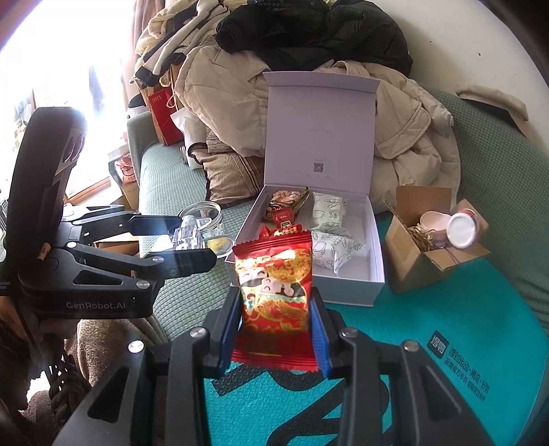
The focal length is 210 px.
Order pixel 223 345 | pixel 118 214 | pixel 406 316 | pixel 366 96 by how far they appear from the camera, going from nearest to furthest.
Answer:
pixel 223 345 < pixel 118 214 < pixel 406 316 < pixel 366 96

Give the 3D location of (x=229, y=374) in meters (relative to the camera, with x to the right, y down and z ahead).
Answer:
(-0.055, 0.174, 0.223)

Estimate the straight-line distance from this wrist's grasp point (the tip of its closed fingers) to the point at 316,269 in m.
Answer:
0.222

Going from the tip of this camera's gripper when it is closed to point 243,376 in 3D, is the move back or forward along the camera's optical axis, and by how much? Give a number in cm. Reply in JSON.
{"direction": "forward", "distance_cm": 9.2}

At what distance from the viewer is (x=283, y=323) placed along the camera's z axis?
0.326 ft

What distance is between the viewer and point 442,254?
0.687 feet

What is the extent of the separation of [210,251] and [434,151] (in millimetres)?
509

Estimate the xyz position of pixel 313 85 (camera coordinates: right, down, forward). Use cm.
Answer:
(8.3, -30.9, 34.4)

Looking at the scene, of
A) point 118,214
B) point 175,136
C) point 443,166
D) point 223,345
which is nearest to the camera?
point 223,345

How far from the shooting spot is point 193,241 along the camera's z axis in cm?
15.7

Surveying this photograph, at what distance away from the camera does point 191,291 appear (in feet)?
1.057

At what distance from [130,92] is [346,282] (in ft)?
6.484

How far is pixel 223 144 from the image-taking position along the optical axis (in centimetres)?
48.9

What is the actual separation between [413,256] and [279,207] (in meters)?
0.249

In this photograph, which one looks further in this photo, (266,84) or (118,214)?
(266,84)

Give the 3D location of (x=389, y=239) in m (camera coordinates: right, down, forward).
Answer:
(0.188, 0.004, 0.303)

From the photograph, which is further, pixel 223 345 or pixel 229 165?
pixel 229 165

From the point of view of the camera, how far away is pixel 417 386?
0.043 metres

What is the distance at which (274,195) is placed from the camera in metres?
0.429

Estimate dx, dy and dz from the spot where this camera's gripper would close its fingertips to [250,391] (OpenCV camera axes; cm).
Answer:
(-2.7, 15.3, 7.8)

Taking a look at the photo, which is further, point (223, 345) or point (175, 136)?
point (175, 136)

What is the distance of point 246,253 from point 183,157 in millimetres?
688

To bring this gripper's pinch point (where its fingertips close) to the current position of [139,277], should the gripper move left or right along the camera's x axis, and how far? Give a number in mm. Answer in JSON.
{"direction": "left", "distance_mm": 78}

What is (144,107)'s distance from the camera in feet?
3.005

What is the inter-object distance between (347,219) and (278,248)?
33.9 centimetres

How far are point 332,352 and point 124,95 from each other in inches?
80.58

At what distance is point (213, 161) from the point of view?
1.691ft
